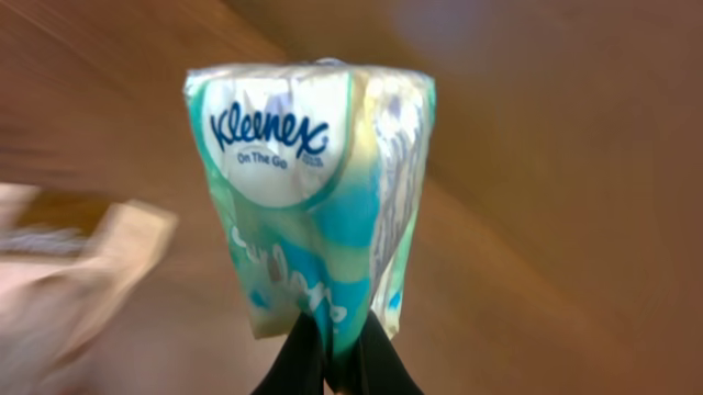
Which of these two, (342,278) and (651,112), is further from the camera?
(651,112)

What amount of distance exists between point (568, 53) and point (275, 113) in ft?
0.949

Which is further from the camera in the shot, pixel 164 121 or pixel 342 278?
pixel 164 121

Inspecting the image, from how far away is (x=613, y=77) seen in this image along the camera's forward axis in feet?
0.873

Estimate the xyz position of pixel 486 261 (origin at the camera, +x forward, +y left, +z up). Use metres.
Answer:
(0.429, -0.166, -0.079)

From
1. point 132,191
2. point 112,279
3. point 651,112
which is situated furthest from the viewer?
point 132,191

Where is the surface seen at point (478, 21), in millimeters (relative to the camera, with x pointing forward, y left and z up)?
(294, -108, 145)

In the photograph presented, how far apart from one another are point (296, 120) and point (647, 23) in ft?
0.929

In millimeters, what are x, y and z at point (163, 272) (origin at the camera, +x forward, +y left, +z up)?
(315, 164, -68)

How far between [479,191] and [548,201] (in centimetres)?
7.7

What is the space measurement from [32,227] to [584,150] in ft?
1.532

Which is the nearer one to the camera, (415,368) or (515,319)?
(415,368)

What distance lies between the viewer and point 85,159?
12.81 inches

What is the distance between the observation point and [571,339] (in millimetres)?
430

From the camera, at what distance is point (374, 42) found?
371mm

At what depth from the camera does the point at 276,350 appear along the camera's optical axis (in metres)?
0.323

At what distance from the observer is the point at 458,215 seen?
0.440 metres

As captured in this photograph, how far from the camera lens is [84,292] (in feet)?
0.955

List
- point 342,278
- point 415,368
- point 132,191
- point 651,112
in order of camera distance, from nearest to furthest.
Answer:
point 342,278 → point 651,112 → point 132,191 → point 415,368

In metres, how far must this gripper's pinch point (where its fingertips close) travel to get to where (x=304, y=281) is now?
0.023

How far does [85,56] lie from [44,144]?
10.3 cm

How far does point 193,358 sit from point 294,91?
306mm

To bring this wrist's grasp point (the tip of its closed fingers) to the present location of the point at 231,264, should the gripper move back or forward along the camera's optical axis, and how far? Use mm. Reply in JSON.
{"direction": "forward", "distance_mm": 240}

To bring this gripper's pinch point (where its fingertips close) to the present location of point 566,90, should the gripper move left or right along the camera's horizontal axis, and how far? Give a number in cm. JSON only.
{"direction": "right", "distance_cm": 18.1}

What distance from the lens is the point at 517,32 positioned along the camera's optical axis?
283 millimetres

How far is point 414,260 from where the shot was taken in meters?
0.398

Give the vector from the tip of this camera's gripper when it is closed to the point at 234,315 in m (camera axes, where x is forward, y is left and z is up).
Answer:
(0.226, 0.103, -0.073)
